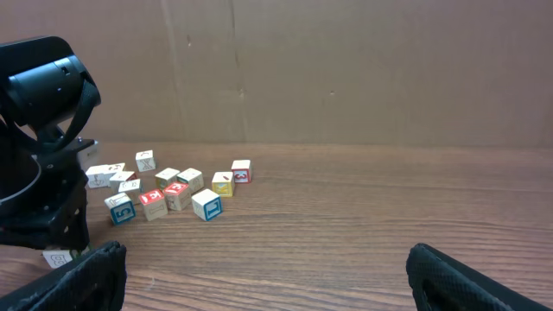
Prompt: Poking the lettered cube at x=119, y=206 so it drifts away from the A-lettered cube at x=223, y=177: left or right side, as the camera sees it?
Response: right

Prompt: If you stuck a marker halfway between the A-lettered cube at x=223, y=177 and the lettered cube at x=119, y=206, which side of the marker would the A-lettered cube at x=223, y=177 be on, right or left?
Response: right

